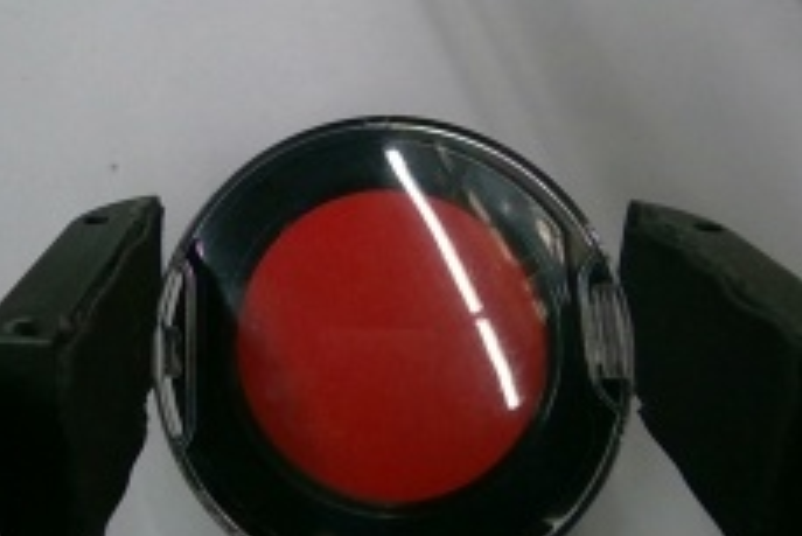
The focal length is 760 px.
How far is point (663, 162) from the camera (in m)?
0.13
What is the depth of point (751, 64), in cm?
13.4
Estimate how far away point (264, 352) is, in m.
0.09
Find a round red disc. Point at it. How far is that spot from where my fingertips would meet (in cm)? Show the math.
Where the fingertips would meet: pixel (373, 251), depth ≈ 11.2 cm
Round red disc: pixel (390, 320), depth ≈ 8.4 cm
Forward = object depth − fingertip depth = 8.4 − 11.2 = -2.8 cm
Right of the fingertips ≈ 0.0 cm
Down from the fingertips ≈ 0.6 cm
Distance = √(forward² + right² + down²) = √((-2.8)² + 0.0² + 0.6²) = 2.9 cm
